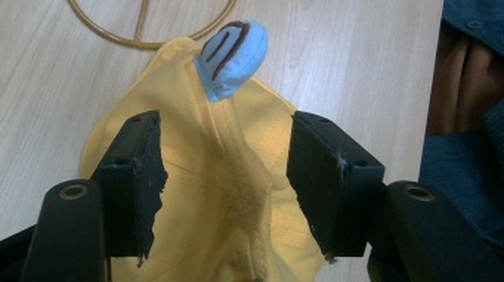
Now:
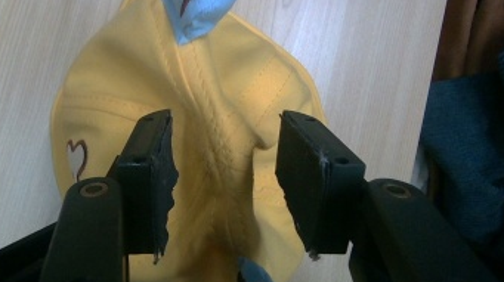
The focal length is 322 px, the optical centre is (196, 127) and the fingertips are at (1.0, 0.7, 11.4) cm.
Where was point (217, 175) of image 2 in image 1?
[240, 209]
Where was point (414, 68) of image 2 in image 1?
[408, 124]
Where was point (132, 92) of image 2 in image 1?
[165, 137]
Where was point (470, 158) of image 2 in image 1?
[467, 210]
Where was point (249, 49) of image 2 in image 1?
[263, 104]
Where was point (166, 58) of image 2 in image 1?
[199, 112]
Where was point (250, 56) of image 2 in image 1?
[265, 111]
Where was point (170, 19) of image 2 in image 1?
[202, 81]
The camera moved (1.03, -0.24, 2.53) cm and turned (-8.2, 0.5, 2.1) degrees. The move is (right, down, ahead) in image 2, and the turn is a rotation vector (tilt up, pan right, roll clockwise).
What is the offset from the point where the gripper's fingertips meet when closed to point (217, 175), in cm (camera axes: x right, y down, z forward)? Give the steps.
In image 1: (240, 209)
Lens distortion: small
With the camera's turn undone = (240, 209) rotated by (8.2, -0.5, -2.1) degrees = (238, 160)
Disparity in x = 238 - 217 = 21 px
Pixels from centre = 238 - 196 = 42 px
Depth = (focal length * move right - pixels from centre * move ahead) / disparity = (322 * 1.03 - 42 * 2.53) / 21 = (331.66 - 106.26) / 21 = 225.4 / 21 = 10.7 cm
Right of the camera = (x - centre x) * depth / focal length = (217 - 196) * 10.7 / 322 = 0.7 cm
Down from the camera = (y - centre y) * depth / focal length = (175 - 127) * 10.7 / 322 = 1.6 cm
Offset = (right, down, depth) - fingertips = (0.7, 1.6, 10.7) - (1.0, 0.7, 11.4) = (-0.3, 0.9, -0.7) cm
Would the fingertips close on that exact spot? yes
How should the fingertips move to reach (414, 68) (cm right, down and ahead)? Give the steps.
In image 1: (408, 124)
Lens distortion: small
With the camera's turn undone = (408, 124) rotated by (8.2, -0.5, -2.1) degrees = (406, 70)
Disparity in x = 406 - 414 = -8 px, too small to triangulate
Estimated depth ≈ 24.8 cm
Right of the camera ≈ 17.0 cm
Down from the camera ≈ -4.6 cm
Offset = (right, down, depth) - fingertips = (17.0, -4.6, 24.8) - (1.0, 0.7, 11.4) = (16.0, -5.3, 13.4) cm
Would the fingertips close on that exact spot? no
